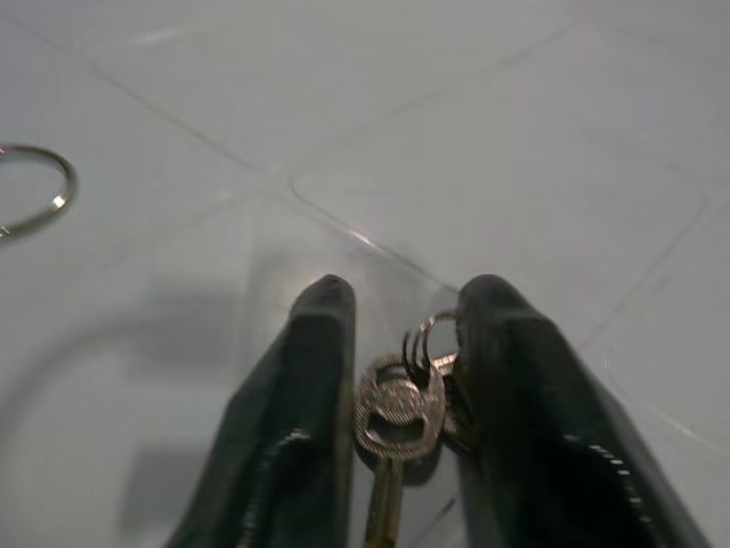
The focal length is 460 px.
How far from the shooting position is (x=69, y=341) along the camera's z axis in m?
0.106

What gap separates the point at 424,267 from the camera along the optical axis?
130 millimetres

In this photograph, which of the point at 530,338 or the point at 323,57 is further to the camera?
the point at 323,57

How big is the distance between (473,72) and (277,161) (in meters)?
0.110

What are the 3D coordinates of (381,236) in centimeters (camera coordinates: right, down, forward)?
(0.5, -0.8, 13.8)

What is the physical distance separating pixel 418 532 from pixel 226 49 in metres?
0.201

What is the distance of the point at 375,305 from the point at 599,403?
62 millimetres

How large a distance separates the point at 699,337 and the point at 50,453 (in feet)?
0.507

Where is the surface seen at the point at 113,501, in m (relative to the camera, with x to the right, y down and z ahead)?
(-0.047, 0.044, 0.086)

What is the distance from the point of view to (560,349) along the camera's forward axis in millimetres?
71

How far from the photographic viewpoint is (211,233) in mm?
133

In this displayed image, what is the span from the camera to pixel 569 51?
0.237 metres

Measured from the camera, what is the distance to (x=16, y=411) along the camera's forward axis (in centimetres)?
9.5

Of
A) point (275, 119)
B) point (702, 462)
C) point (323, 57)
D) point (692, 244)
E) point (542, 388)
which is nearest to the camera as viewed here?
point (542, 388)

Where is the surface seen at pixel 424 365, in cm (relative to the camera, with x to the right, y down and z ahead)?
(1.4, 2.4, 10.8)

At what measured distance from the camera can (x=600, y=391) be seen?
67 millimetres

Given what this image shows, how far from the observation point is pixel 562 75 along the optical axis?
218 mm

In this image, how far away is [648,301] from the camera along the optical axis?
13.0 centimetres

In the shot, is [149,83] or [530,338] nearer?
[530,338]

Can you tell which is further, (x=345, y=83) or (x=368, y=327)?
(x=345, y=83)

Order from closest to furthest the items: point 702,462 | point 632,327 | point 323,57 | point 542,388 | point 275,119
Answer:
1. point 542,388
2. point 702,462
3. point 632,327
4. point 275,119
5. point 323,57

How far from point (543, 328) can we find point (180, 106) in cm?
15.5

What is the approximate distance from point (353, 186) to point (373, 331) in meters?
0.058
